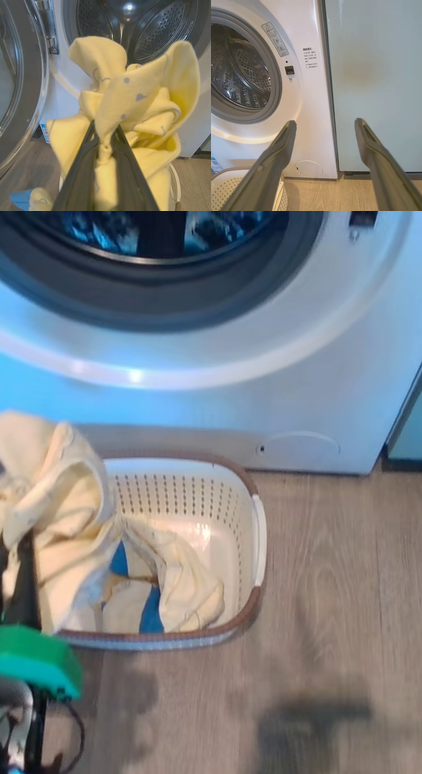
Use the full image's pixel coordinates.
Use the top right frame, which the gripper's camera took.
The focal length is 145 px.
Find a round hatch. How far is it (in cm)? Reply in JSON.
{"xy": [308, 168], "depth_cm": 56.5}
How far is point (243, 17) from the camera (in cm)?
32.9
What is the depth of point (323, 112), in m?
0.423
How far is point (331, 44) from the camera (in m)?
0.329
